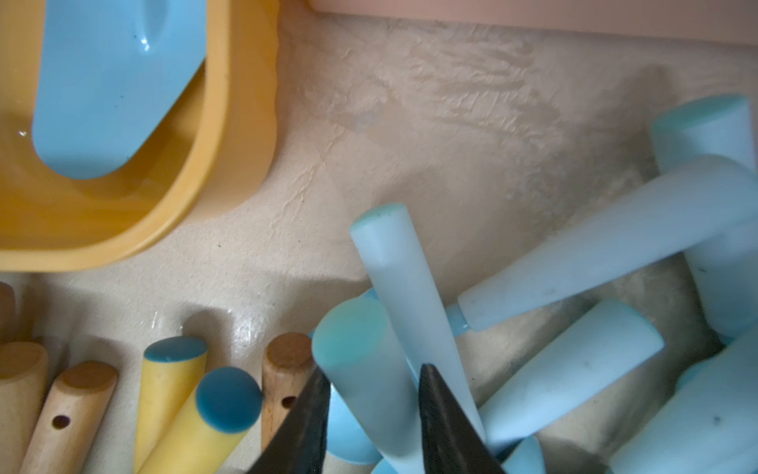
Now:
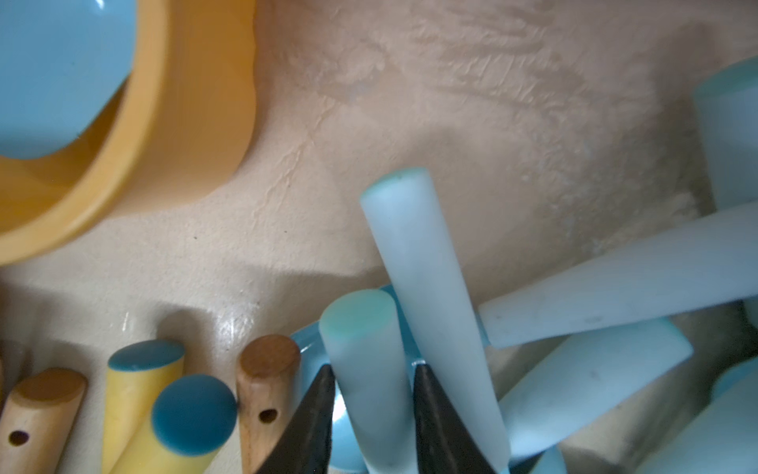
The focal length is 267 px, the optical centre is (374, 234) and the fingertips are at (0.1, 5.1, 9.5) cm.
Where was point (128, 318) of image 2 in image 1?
[157, 317]
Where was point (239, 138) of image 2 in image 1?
[264, 163]
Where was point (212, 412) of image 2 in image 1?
[243, 397]
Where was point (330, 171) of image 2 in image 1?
[339, 188]
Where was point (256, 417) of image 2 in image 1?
[279, 403]
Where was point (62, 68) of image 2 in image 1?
[118, 100]
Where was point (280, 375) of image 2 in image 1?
[301, 367]
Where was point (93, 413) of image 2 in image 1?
[122, 403]
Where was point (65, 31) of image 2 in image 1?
[122, 68]
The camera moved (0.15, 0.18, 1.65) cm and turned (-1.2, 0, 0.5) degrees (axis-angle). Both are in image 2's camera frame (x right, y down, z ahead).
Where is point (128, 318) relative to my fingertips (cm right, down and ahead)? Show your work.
In image 1: (157, 317)
Lens distortion: small
Corrected for the turn = (157, 317) rotated by (1.2, 0, -0.5) degrees = (159, 313)
Disparity in x = 159 - 128 = 31 px
Pixels from centre = 159 - 374 = -215 px
Depth = (focal length × move right - pixels from centre × move ahead) / disparity = (267 × 0.15 - (-215) × 1.65) / 31 = (40.05 - (-354.75)) / 31 = 394.8 / 31 = 12.7 cm
Right of the camera ≈ -11.8 cm
Down from the camera ≈ 3.7 cm
From the fingertips = (right, down, depth) - fingertips = (-11.8, 3.7, 12.7) - (0.1, 5.1, 9.5) = (-11.9, -1.4, 3.2) cm
Between the fingers? no
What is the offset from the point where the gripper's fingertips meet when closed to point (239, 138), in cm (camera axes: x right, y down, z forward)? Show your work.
In image 1: (264, 163)
Lens distortion: small
Corrected for the turn = (264, 163) rotated by (1.2, 0, -0.5) degrees = (263, 158)
Disparity in x = 263 - 239 = 24 px
Pixels from centre = 263 - 374 = -111 px
Depth = (focal length × move right - pixels from centre × move ahead) / disparity = (267 × 0.15 - (-111) × 1.65) / 24 = (40.05 - (-183.15)) / 24 = 223.2 / 24 = 9.3 cm
Right of the camera ≈ -4.7 cm
Down from the camera ≈ -3.1 cm
From the fingertips = (right, down, depth) - fingertips = (-4.7, -3.1, 9.3) - (0.1, 5.1, 9.5) = (-4.8, -8.2, -0.2) cm
Between the fingers? no
